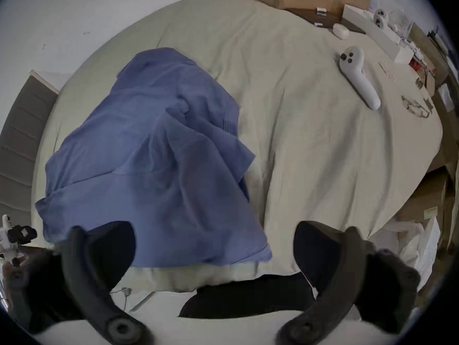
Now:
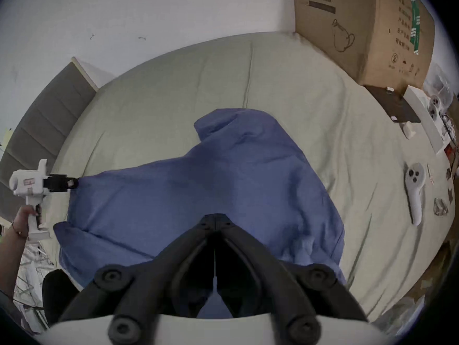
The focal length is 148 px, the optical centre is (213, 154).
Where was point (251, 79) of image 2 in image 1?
[166, 31]
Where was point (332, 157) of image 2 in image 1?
[225, 55]
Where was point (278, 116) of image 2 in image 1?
[179, 46]
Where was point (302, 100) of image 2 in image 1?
[205, 29]
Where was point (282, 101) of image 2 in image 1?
[186, 36]
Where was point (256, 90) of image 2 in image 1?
[168, 36]
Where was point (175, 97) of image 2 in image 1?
[110, 66]
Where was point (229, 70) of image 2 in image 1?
[152, 31]
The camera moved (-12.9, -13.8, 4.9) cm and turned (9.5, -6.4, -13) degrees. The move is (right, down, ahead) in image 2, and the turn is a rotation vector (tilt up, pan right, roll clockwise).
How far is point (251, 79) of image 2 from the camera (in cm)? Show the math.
Same point in image 1: (166, 31)
Lens distortion: too large to triangulate
Depth: about 37.8 cm
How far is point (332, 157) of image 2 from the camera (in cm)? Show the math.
Same point in image 1: (225, 55)
Lens distortion: too large to triangulate
Depth: about 21.2 cm
